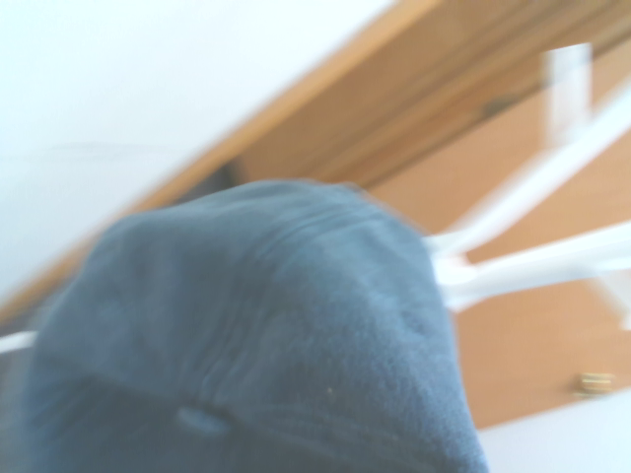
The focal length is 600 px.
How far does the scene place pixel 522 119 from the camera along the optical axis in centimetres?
125.2

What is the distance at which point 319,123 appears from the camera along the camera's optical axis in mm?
1399

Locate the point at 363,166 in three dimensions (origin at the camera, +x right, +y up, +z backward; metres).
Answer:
(0.110, 0.153, -1.407)

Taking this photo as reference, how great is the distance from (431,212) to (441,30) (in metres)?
0.395

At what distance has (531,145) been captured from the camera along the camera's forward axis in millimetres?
1258

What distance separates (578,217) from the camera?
1.314 meters

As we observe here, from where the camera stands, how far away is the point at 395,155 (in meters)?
1.373

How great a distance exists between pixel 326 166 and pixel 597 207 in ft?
1.987

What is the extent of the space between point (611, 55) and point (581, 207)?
0.318m

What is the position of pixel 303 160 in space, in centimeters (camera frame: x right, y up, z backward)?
(-3.3, 17.2, -144.8)

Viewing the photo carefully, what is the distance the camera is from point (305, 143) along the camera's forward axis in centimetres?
143.0

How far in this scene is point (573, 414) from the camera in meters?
1.443

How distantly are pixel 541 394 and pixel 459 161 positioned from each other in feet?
2.013

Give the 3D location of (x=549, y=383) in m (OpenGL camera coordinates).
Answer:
(0.557, -0.367, -1.443)

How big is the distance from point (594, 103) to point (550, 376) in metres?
0.642

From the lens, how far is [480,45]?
1240mm

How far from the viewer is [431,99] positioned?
1.304 m

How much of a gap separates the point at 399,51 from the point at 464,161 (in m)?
0.275
